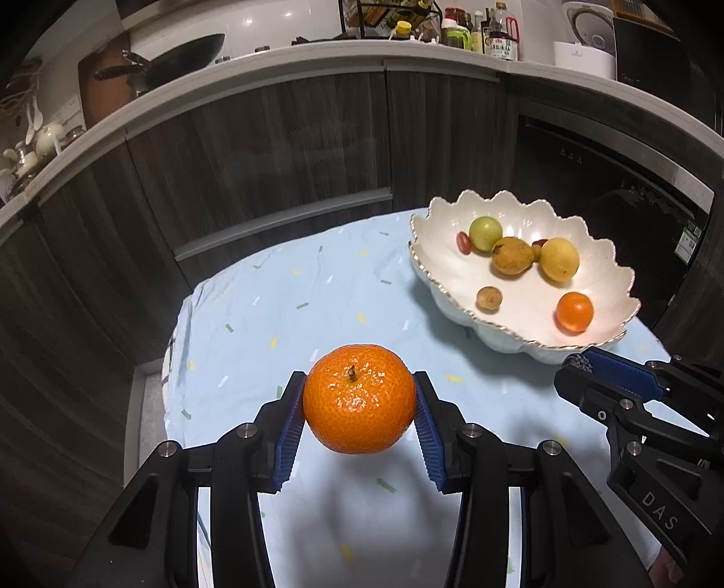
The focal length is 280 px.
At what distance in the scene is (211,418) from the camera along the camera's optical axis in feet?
0.71

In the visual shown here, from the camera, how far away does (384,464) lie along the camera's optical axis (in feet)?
0.62

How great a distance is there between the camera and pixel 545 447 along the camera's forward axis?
0.207 feet

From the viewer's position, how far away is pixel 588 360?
0.377 feet

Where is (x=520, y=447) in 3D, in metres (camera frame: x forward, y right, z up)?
(0.070, 0.052, -0.045)

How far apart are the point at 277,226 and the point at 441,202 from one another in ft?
1.43

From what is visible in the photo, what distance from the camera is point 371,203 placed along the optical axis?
689 mm

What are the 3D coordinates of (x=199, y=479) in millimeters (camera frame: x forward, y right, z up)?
(62, -48, -52)

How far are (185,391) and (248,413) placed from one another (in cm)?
8.0

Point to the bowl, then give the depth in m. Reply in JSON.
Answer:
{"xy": [457, 276], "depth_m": 0.324}

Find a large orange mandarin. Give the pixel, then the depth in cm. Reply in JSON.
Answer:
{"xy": [359, 398], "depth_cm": 9.3}

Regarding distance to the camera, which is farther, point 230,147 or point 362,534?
point 230,147

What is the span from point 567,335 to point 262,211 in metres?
0.65

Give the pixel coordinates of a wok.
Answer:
[180,59]

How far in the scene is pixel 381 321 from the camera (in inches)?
11.51

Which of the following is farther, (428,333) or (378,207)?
(378,207)

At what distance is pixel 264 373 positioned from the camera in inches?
9.95

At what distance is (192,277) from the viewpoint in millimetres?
646

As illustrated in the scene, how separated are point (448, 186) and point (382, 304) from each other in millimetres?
595

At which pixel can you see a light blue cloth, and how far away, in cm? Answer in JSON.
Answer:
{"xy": [289, 311], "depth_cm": 31.2}

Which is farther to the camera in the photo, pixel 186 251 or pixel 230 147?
pixel 186 251
